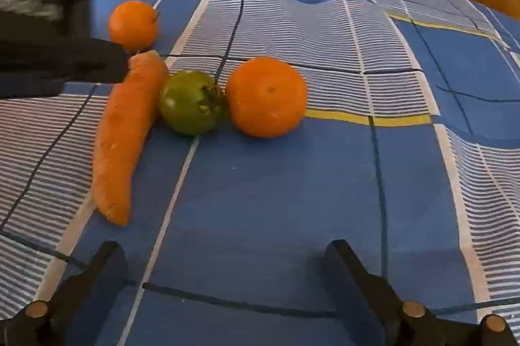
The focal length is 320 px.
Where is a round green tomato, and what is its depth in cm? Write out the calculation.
Pixel: (192, 103)
Opposite edges: (192, 70), (192, 136)
Size in pixels = 136 - 70 = 66 px
Actual size ≈ 3.2 cm
Distance from the camera = focal length * actual size / size in pixels = 320 * 3.2 / 66 = 15.5 cm
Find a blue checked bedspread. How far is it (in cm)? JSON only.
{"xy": [282, 211], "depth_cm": 12.9}
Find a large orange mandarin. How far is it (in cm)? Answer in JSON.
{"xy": [267, 98], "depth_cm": 14.0}
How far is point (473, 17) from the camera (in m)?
0.260
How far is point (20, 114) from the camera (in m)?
0.180
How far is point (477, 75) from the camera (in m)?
0.191
